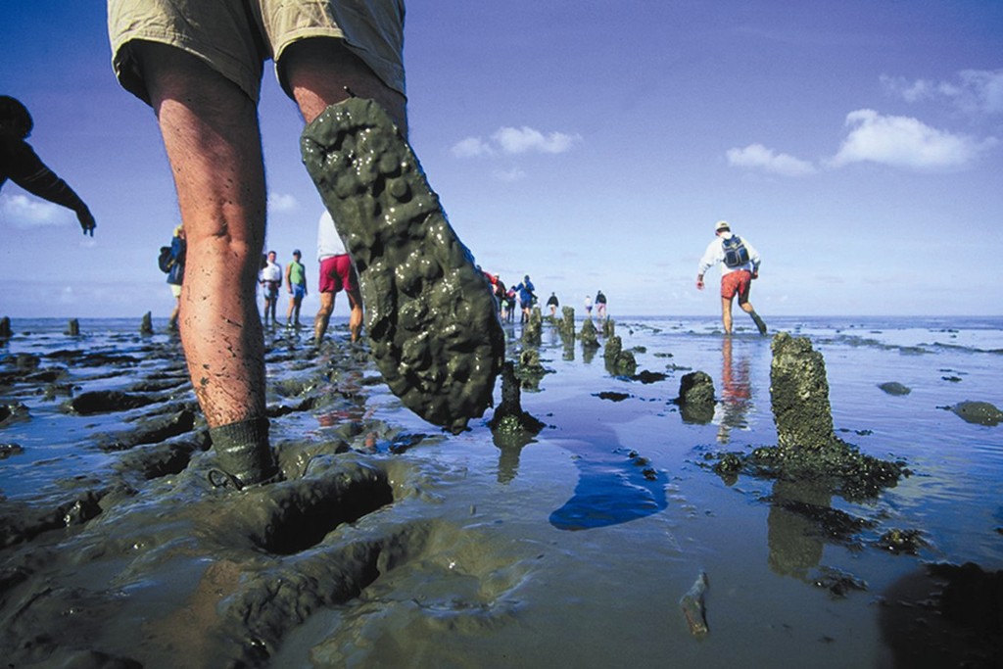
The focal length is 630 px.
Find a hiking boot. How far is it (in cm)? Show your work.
Location: (405, 265)
Edges: (339, 103), (471, 416)
Span in pixels = √((471 - 339)² + (416 - 103)²) = 340 px
Actual span ≈ 31.2 cm
Distance from the camera = focal length × actual span / span in pixels = 630 × 31.2 / 340 = 57.8 cm
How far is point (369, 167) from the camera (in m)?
0.571
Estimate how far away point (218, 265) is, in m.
0.682
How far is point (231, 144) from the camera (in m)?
0.691
